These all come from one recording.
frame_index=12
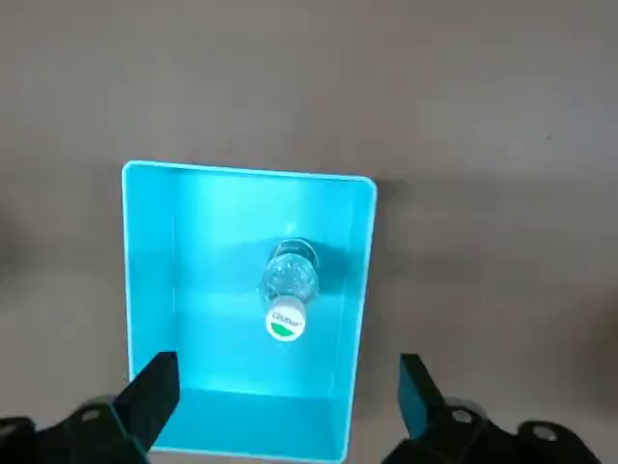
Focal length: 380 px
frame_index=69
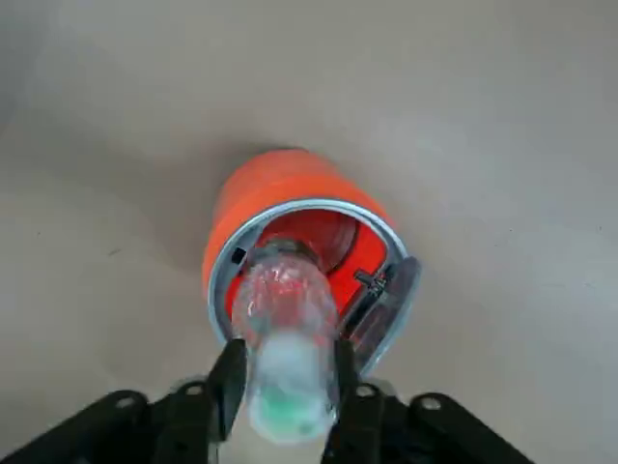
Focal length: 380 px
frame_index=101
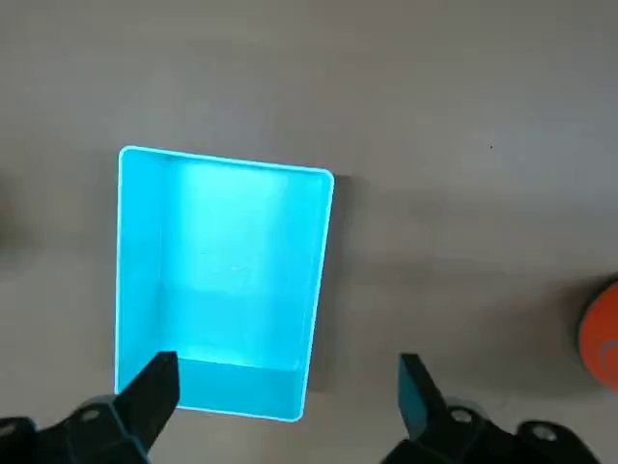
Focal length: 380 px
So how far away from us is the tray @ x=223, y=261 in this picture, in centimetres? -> approximately 53.9 cm
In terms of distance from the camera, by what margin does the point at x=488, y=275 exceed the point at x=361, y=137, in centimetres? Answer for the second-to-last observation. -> approximately 9.6 cm
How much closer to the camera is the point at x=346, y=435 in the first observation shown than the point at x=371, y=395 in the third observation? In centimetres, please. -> 16.4 cm
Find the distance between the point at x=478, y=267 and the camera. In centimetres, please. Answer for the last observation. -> approximately 53.6 cm
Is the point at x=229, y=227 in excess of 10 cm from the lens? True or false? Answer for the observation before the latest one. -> true
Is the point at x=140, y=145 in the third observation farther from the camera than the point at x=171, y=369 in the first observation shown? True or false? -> true
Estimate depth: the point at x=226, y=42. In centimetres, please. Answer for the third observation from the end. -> approximately 41.6 cm
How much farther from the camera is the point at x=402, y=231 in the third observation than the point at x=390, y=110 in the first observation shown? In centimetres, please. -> 9.8 cm
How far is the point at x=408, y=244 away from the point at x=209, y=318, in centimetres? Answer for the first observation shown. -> approximately 27.3 cm
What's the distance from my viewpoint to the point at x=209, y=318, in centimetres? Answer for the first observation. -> approximately 48.9 cm
